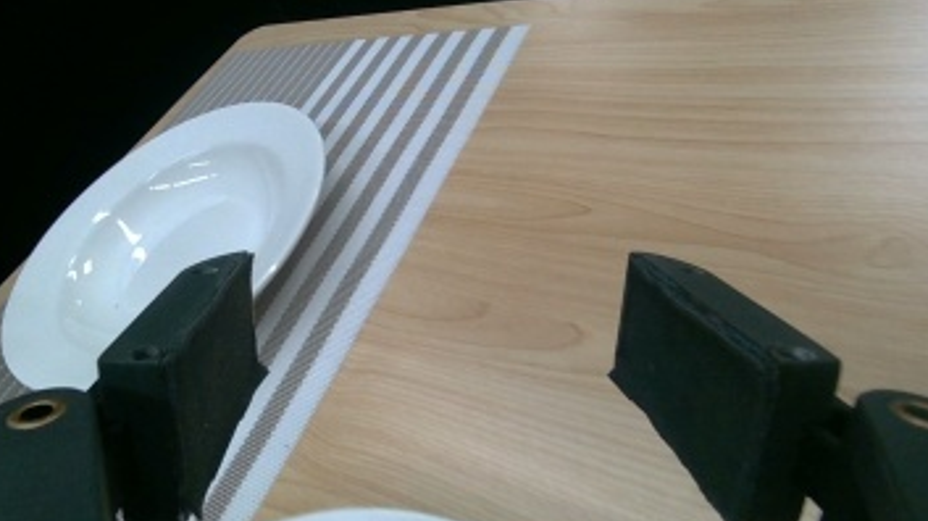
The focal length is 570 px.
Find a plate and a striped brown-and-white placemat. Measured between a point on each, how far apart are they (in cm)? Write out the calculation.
Plate: pixel (208, 196), depth ≈ 37.6 cm
Striped brown-and-white placemat: pixel (393, 93), depth ≈ 38.4 cm
Gap across the image ≈ 14.0 cm
Depth gap = 38.4 − 37.6 = 0.8 cm
Distance = √(gap across the image² + depth gap²) = √(14.0² + 0.8²) = 14.0 cm
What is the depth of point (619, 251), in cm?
23.7
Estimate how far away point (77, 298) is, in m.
0.341
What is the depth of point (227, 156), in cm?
36.9
